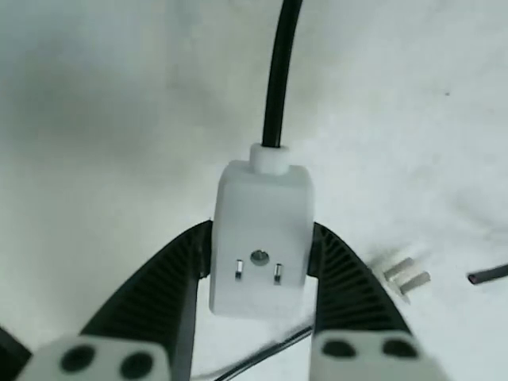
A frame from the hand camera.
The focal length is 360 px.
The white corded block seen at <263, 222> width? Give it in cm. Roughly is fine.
3 cm

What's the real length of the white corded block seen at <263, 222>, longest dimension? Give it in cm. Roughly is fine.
6 cm

